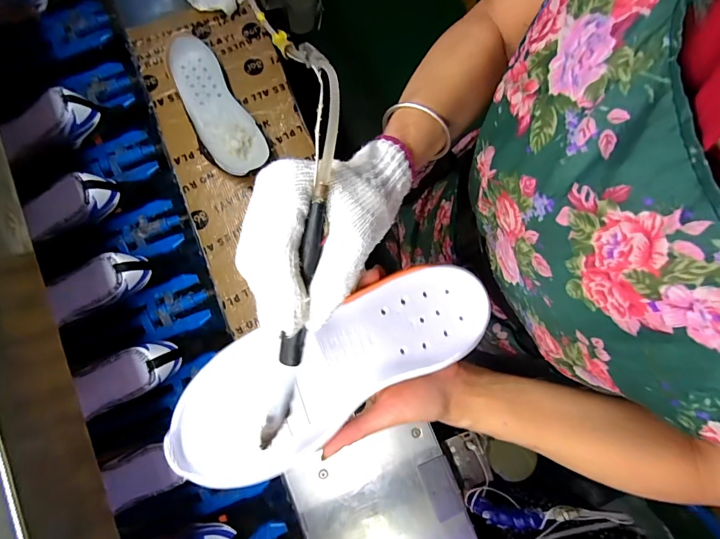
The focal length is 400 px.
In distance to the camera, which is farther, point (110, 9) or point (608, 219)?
point (110, 9)

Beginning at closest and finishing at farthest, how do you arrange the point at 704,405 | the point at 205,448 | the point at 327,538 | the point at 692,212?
the point at 692,212
the point at 704,405
the point at 205,448
the point at 327,538

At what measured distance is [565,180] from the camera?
21.9 centimetres

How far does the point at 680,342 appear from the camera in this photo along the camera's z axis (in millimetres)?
189

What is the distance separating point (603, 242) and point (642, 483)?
240mm

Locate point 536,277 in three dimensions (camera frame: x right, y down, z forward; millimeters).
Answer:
(117, 5, 262)

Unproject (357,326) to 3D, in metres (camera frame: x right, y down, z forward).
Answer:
(-0.002, 0.046, 0.318)

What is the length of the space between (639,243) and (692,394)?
0.080m

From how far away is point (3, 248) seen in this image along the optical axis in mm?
601

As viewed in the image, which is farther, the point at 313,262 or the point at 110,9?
the point at 110,9

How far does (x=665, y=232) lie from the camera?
0.592ft

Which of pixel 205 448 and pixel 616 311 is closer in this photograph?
pixel 616 311

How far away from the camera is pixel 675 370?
19.7 cm

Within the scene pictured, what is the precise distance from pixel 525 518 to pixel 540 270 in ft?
1.341

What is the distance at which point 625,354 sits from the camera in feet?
0.721

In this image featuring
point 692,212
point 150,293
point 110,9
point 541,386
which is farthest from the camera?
point 110,9

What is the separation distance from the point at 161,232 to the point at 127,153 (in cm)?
15.5

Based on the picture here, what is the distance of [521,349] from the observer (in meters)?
0.395

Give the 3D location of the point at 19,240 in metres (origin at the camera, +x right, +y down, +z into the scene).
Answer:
(-0.508, -0.044, 0.591)

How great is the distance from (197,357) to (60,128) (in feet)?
1.354

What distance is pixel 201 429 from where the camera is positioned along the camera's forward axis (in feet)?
0.860

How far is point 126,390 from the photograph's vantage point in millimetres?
559

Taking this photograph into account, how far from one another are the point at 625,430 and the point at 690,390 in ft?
0.501
